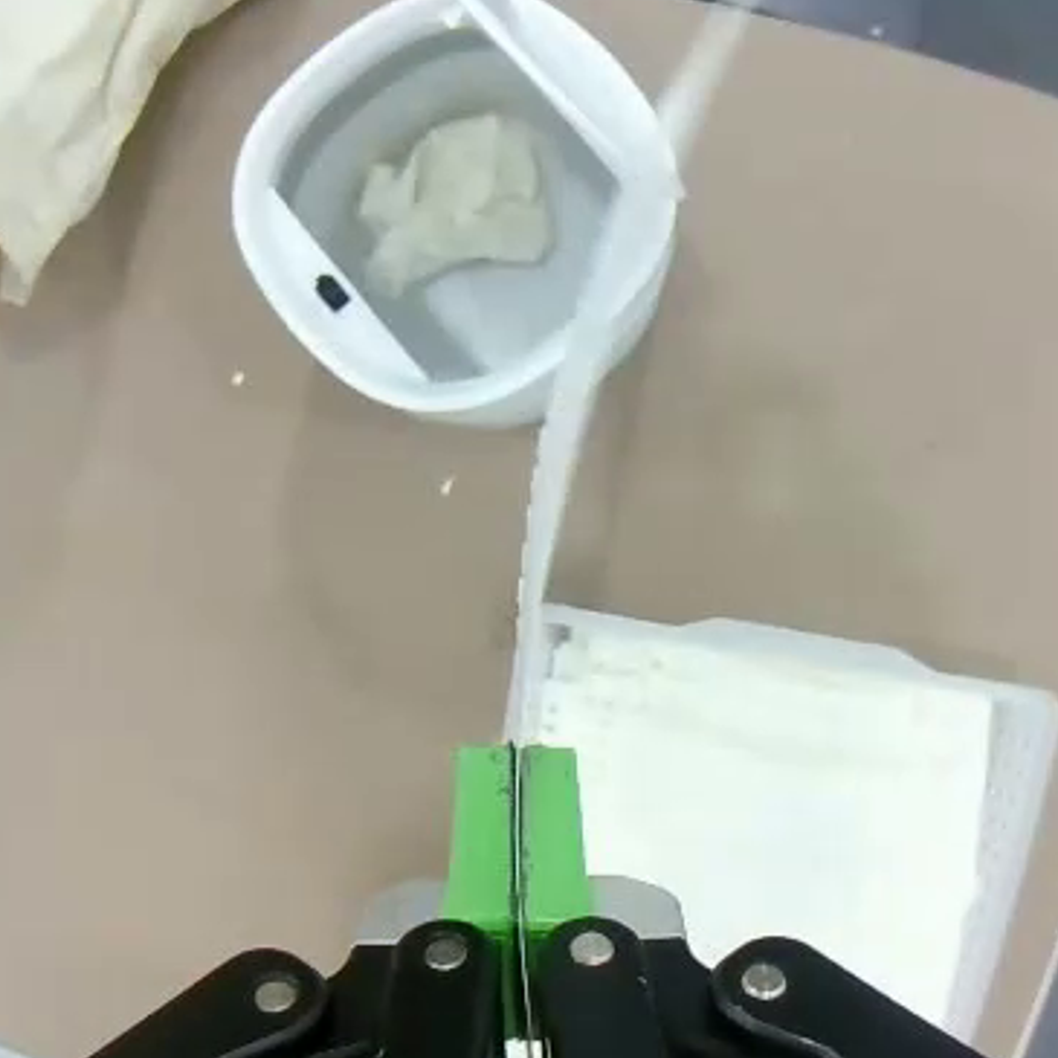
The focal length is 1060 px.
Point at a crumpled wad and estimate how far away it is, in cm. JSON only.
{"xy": [456, 195], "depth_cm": 40.7}
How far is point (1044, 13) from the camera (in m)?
1.261
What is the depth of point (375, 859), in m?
0.470
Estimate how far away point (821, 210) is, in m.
0.441
